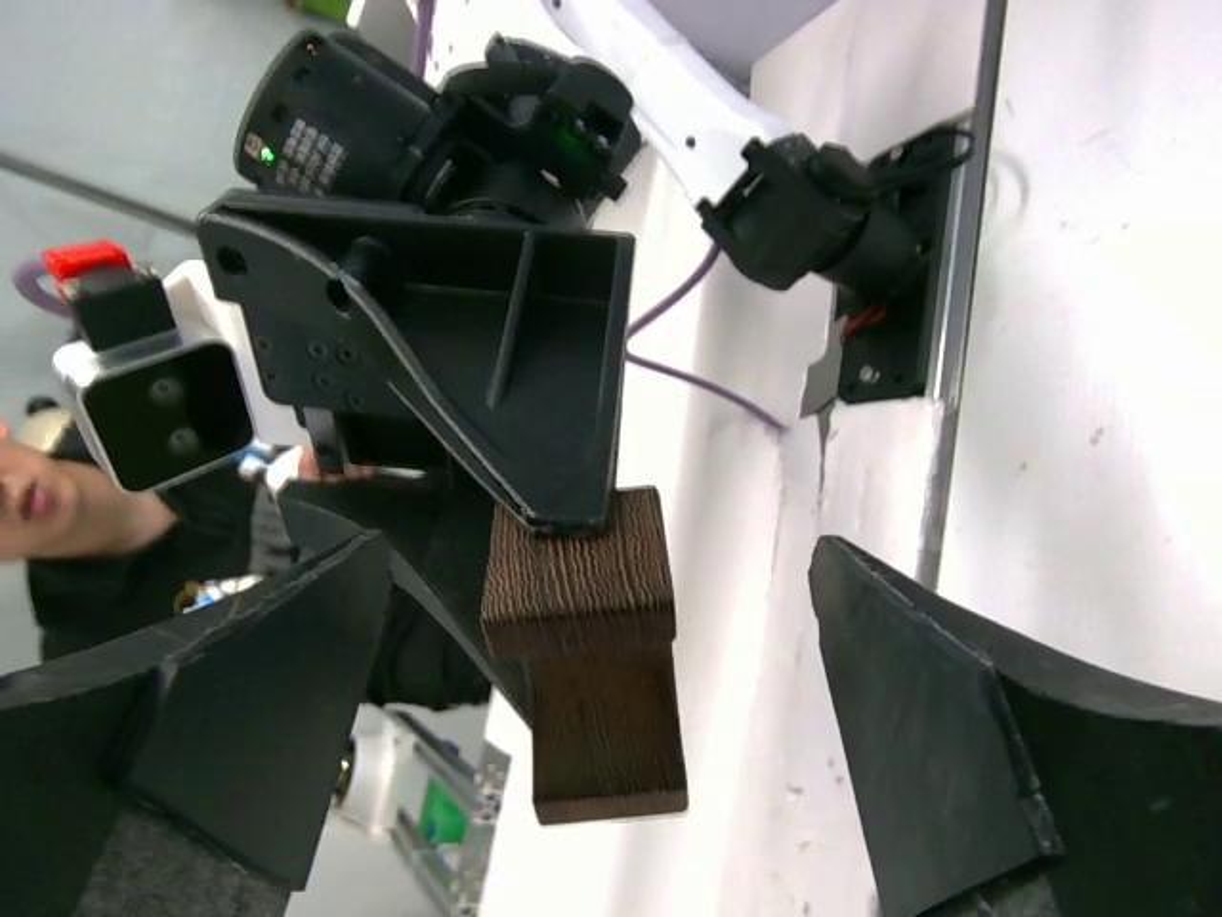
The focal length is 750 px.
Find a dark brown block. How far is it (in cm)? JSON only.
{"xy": [608, 744], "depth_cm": 14.3}
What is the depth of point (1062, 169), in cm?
43.8
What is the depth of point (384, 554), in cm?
14.8
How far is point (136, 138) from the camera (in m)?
1.932
